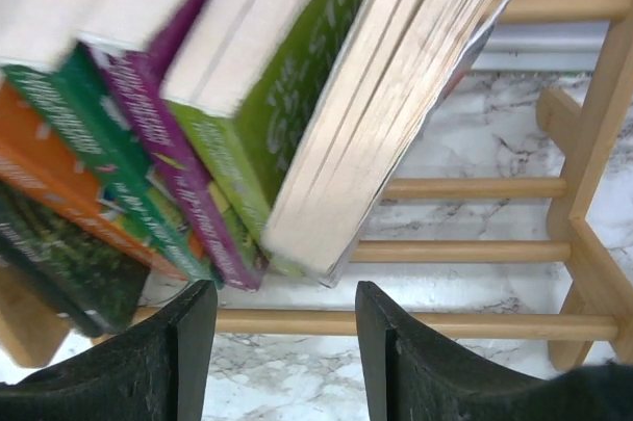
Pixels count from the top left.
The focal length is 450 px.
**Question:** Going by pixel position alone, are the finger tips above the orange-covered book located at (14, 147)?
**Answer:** No.

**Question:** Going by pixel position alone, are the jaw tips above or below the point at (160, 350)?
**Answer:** Above.

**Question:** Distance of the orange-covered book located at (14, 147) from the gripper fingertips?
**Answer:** 9.8 centimeters.

